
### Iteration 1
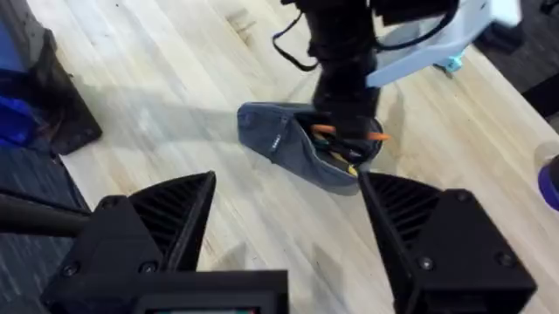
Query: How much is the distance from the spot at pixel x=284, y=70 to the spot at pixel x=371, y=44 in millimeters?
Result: 297 millimeters.
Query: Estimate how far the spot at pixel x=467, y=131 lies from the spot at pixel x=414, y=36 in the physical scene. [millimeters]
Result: 380 millimeters.
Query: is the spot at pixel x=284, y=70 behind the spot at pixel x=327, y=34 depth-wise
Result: Yes.
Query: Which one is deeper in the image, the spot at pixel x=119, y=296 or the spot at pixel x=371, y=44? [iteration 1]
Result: The spot at pixel x=371, y=44.
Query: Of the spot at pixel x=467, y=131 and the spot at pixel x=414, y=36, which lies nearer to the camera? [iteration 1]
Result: The spot at pixel x=414, y=36.

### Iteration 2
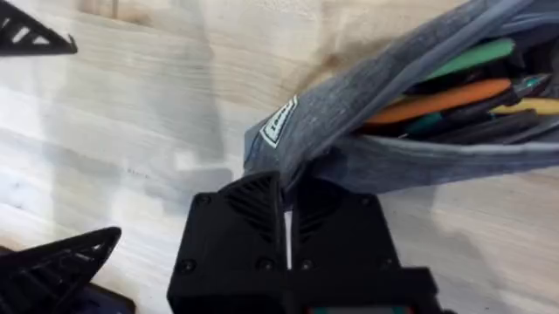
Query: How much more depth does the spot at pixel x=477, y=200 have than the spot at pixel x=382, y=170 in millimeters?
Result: 42 millimeters.
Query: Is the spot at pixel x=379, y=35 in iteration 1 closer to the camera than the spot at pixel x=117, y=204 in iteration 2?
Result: No.

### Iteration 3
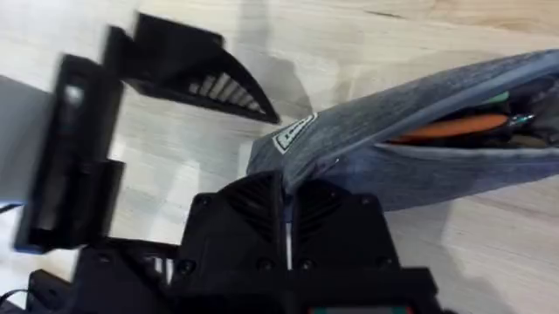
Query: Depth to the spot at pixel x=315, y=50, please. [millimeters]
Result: 297 millimeters.
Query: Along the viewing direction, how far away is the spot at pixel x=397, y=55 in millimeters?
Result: 275 millimeters.

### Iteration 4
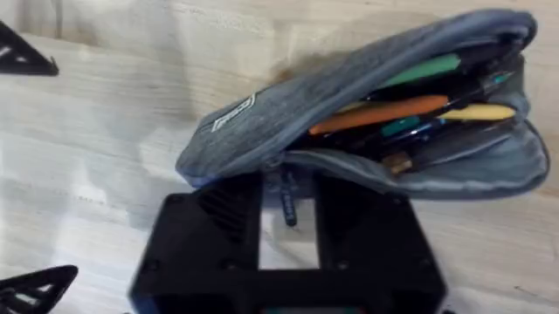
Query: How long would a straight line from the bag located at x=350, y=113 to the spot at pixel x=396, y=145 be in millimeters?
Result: 41 millimeters.
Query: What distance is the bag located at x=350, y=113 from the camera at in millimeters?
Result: 207 millimeters.
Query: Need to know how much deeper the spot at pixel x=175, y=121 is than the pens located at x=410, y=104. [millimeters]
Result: 67 millimeters.
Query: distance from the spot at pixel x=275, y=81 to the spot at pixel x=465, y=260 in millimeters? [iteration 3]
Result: 231 millimeters.
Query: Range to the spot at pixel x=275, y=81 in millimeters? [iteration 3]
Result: 310 millimeters.
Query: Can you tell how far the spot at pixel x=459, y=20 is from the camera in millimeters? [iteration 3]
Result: 259 millimeters.
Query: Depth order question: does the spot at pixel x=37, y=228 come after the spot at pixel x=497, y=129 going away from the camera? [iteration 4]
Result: Yes.
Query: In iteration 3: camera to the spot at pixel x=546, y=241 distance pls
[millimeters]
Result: 249 millimeters.
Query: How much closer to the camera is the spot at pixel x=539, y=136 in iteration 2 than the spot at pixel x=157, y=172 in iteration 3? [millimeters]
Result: 157 millimeters.
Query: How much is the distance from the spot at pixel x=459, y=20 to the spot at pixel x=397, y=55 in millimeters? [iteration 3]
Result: 53 millimeters.
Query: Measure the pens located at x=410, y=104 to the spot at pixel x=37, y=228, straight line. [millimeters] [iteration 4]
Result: 355 millimeters.
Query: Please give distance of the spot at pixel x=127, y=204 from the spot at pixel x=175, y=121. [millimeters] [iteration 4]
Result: 92 millimeters.
